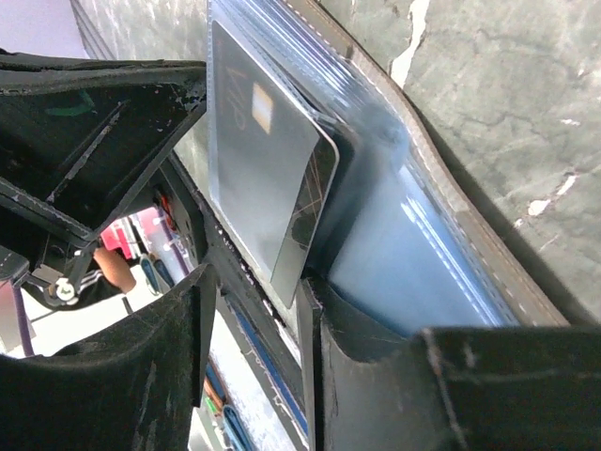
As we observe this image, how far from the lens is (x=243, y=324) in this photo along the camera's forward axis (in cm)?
28.6

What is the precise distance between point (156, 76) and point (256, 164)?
59 mm

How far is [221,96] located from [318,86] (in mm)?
45

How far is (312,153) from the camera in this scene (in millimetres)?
97

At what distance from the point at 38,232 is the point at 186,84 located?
0.081m

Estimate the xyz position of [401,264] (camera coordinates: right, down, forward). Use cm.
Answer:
(2.4, 0.9, 9.8)

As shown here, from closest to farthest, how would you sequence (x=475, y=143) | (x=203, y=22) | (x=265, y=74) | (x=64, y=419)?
(x=64, y=419) < (x=475, y=143) < (x=265, y=74) < (x=203, y=22)

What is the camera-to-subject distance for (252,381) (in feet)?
1.149

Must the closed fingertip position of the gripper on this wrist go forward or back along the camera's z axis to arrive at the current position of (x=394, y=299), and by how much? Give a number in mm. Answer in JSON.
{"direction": "back", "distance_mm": 43}

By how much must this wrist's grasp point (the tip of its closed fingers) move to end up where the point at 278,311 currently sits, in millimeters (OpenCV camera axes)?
(4, 28, 71)

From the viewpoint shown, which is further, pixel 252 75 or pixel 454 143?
pixel 252 75

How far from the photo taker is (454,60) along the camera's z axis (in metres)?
0.073

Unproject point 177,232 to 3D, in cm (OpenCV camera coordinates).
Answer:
(-10.9, 0.6, 35.6)

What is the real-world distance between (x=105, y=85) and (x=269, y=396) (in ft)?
0.780

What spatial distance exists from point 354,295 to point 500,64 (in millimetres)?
74

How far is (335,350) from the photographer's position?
7.1cm

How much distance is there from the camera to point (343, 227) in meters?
0.112

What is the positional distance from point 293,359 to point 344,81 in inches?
6.83

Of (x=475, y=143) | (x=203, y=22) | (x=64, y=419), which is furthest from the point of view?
(x=203, y=22)

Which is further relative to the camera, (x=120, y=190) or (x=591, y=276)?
(x=120, y=190)

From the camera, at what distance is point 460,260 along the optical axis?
0.082 m

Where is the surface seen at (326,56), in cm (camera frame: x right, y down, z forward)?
(0.6, -3.8, 9.2)

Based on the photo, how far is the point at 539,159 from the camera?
0.067 metres

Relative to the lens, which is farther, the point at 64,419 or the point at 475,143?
the point at 475,143

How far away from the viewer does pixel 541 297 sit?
0.247 ft

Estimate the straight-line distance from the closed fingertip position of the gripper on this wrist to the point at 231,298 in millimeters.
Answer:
152

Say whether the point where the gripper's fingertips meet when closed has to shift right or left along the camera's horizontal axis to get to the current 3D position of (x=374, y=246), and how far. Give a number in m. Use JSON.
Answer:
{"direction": "right", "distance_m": 0.035}
